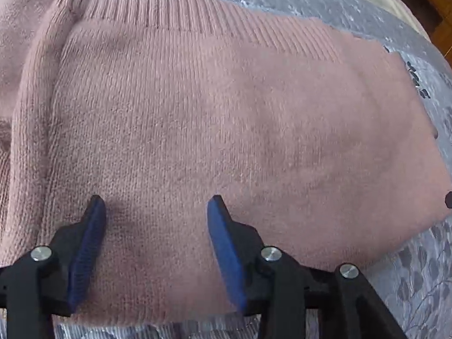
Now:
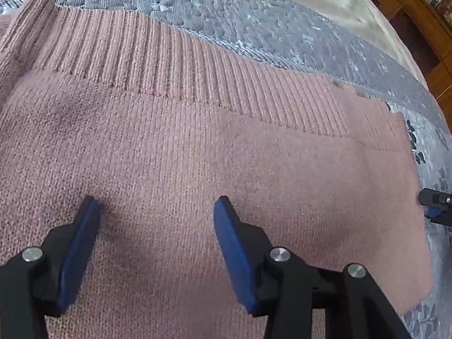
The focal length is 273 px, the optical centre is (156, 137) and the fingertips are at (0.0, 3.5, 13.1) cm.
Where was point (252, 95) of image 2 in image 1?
[257, 31]
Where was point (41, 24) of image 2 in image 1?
out of view
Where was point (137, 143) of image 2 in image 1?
[173, 59]
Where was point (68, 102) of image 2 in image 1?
[116, 36]
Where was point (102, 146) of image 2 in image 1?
[147, 62]
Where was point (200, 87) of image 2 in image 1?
[214, 25]
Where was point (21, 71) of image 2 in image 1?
[75, 19]
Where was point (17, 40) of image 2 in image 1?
out of view
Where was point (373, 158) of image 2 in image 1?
[374, 83]
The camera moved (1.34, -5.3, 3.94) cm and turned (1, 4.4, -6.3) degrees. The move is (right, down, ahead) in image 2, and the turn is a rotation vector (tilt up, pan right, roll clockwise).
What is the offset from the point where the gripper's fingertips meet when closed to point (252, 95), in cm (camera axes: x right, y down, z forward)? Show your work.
In image 1: (257, 31)
Lens distortion: too large to triangulate
Depth ≈ 19.2 cm
Right of the camera ≈ 7.1 cm
Down from the camera ≈ -3.1 cm
Offset = (right, down, depth) - fingertips = (7.1, -3.1, 19.2) - (0.0, 3.5, 13.1) = (7.1, -6.6, 6.1) cm
Between the fingers? no
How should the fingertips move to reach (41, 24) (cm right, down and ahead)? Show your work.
In image 1: out of view, so can't triangulate
Depth ≈ 16.4 cm
Right of the camera ≈ -7.9 cm
Down from the camera ≈ -7.7 cm
Offset = (right, down, depth) - fingertips = (-7.9, -7.7, 16.4) - (0.0, 3.5, 13.1) = (-7.9, -11.2, 3.3) cm
Between the fingers? no
